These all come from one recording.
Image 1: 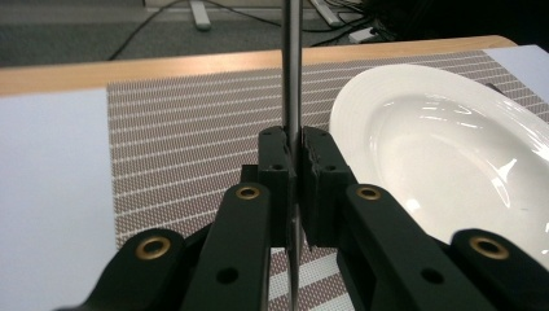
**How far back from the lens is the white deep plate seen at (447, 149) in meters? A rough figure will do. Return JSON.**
{"value_m": 0.23}

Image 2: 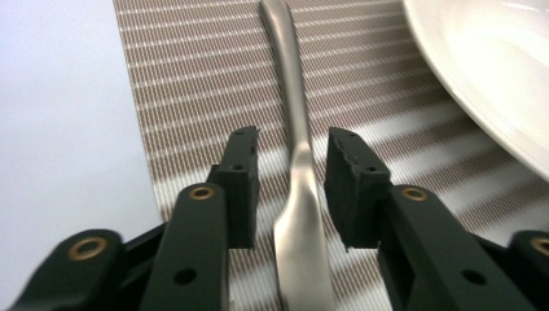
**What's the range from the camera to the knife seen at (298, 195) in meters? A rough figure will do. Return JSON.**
{"value_m": 0.11}

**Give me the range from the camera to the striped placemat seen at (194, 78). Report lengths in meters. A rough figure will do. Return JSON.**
{"value_m": 0.14}

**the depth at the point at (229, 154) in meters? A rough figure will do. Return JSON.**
{"value_m": 0.09}

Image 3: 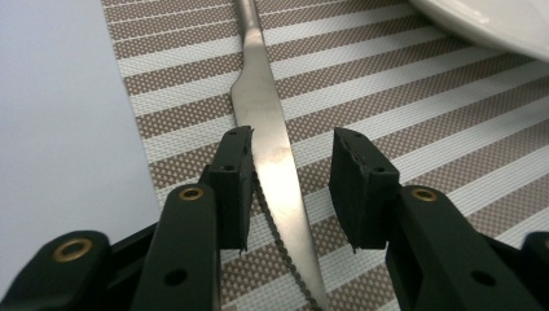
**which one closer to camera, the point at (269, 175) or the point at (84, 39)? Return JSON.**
{"value": "point at (269, 175)"}

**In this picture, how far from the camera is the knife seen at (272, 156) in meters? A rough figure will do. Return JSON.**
{"value_m": 0.11}

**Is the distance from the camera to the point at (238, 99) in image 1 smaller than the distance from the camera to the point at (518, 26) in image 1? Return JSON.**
{"value": true}

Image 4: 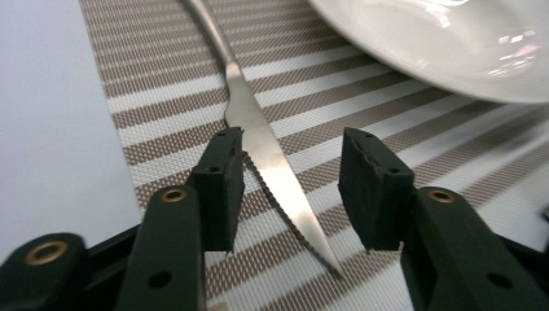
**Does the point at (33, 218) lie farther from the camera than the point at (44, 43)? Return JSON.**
{"value": false}

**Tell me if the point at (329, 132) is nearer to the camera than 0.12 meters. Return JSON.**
{"value": false}

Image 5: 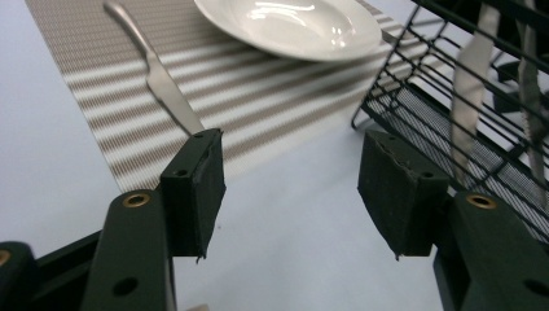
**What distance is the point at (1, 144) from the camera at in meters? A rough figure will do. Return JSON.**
{"value_m": 0.17}

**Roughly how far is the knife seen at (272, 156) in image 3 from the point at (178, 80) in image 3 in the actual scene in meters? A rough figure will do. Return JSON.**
{"value_m": 0.06}

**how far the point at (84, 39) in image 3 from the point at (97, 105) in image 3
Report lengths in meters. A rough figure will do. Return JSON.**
{"value_m": 0.04}

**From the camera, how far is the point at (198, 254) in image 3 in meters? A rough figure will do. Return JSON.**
{"value_m": 0.05}

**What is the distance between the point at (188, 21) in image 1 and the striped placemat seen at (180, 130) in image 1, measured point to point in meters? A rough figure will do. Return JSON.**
{"value_m": 1.45}

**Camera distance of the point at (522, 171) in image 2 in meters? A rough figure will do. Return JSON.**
{"value_m": 0.15}

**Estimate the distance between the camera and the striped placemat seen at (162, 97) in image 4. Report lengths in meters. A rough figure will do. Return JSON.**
{"value_m": 0.15}

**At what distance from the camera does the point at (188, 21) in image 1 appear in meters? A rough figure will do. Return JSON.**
{"value_m": 1.43}

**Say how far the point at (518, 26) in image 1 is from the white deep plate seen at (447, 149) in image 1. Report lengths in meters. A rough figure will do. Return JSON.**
{"value_m": 1.23}

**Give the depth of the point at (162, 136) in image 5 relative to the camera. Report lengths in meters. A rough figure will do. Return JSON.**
{"value_m": 0.20}

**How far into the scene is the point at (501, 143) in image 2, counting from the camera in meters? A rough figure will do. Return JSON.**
{"value_m": 0.11}

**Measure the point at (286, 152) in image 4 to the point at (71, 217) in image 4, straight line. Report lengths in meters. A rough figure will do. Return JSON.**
{"value_m": 0.10}

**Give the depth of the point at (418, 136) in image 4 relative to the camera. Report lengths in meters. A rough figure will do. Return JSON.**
{"value_m": 0.17}

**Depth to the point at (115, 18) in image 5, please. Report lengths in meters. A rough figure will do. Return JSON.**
{"value_m": 0.29}

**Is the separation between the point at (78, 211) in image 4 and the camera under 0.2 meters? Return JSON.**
{"value": true}

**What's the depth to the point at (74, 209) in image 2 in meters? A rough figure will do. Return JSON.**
{"value_m": 0.10}

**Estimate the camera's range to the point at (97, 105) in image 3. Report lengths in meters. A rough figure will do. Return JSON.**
{"value_m": 0.12}

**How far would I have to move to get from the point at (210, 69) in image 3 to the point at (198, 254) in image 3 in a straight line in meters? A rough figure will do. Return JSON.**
{"value_m": 0.10}

